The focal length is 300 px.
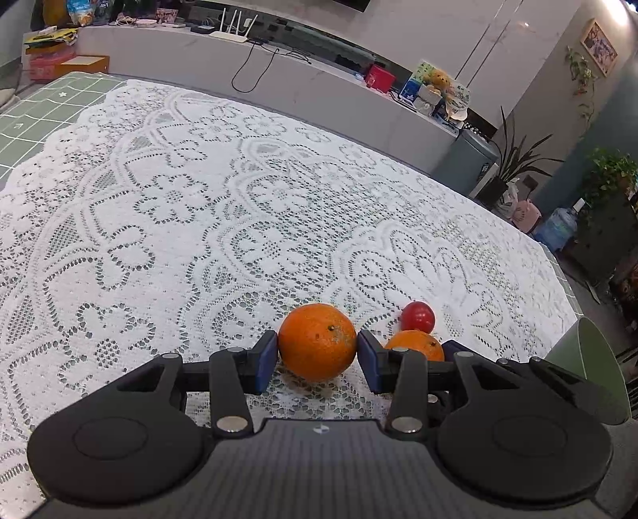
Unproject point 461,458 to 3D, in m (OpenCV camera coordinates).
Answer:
(0.029, 0.039, 0.046)

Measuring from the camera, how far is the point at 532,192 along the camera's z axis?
2.015 metres

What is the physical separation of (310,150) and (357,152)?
0.304ft

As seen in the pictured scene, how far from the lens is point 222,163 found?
27.4 centimetres

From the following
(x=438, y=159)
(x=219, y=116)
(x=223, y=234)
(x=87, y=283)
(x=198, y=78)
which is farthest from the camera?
(x=438, y=159)

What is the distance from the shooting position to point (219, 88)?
131.0 centimetres

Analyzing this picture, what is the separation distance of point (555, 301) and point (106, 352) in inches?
24.70

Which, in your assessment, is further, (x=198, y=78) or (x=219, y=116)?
(x=198, y=78)

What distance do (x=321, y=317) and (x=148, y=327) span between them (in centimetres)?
10.1

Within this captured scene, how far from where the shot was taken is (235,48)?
1.156 meters

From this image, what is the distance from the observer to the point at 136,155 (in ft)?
0.765

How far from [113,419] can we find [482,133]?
7.232ft

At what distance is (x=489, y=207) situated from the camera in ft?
6.096

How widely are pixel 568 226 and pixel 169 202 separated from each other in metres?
2.682

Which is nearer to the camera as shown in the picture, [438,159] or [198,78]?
[198,78]

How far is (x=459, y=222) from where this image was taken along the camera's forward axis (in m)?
0.416

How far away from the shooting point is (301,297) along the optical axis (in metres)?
0.210

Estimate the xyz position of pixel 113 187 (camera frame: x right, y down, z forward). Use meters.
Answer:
(-0.174, -0.066, 0.199)

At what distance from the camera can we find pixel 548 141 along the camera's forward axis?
5.333ft

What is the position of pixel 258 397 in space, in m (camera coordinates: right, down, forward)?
(-0.035, 0.074, 0.154)

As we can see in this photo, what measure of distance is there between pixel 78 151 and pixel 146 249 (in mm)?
158

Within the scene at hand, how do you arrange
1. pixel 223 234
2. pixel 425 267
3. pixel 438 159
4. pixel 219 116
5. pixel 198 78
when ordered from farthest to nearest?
pixel 438 159 > pixel 198 78 > pixel 219 116 > pixel 425 267 > pixel 223 234

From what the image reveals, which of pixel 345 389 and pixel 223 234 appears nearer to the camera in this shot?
pixel 345 389
